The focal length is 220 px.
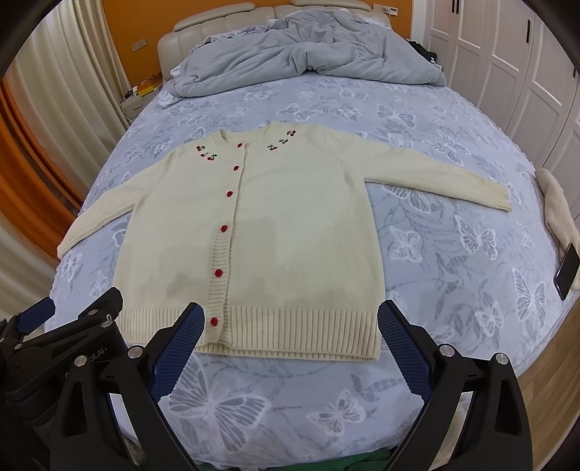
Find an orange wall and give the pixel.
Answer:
[133, 28]

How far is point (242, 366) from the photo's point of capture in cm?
26.3

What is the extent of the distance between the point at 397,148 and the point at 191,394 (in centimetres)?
63.5

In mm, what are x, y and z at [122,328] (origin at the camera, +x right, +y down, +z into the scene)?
(-297, 150, 291)

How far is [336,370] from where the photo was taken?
251 mm

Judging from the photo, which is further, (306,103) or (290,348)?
(306,103)

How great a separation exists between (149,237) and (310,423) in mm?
428

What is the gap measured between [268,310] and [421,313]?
22.1cm

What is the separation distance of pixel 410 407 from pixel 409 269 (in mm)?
208

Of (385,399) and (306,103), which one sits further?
(306,103)

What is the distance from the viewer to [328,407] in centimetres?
22.5

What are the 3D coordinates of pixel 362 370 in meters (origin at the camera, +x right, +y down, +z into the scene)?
(0.093, 0.164, 0.246)

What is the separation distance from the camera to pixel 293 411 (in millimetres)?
226

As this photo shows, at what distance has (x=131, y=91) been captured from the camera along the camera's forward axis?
1.267m

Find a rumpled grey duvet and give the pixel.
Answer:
(308, 50)

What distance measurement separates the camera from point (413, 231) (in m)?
0.344

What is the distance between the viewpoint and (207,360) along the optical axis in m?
0.268

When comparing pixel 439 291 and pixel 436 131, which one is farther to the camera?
pixel 436 131

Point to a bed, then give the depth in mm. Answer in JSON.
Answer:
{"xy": [326, 105], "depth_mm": 605}

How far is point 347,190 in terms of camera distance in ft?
1.320
